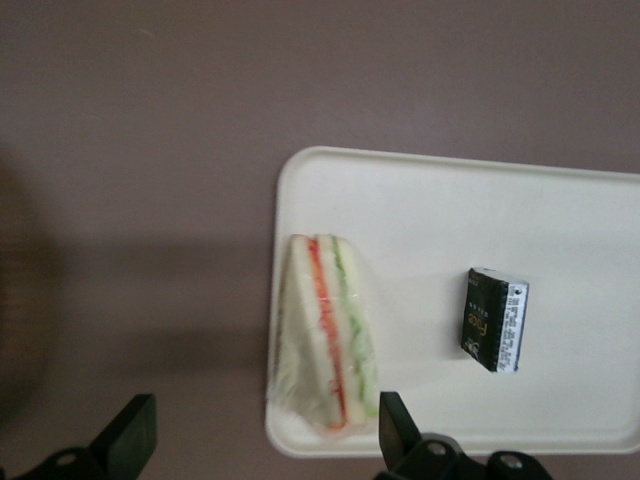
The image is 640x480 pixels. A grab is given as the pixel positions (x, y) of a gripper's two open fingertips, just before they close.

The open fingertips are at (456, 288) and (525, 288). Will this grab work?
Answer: Yes

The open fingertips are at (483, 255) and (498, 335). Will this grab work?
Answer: No

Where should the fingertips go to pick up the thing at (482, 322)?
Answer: [[444, 315], [530, 308]]

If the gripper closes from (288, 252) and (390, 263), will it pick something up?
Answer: No

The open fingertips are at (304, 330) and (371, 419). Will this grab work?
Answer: No

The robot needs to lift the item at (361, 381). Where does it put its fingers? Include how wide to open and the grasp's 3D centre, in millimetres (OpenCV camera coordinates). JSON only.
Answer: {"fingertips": [[273, 404], [397, 402]], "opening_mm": 90, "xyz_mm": [10, 113, 277]}

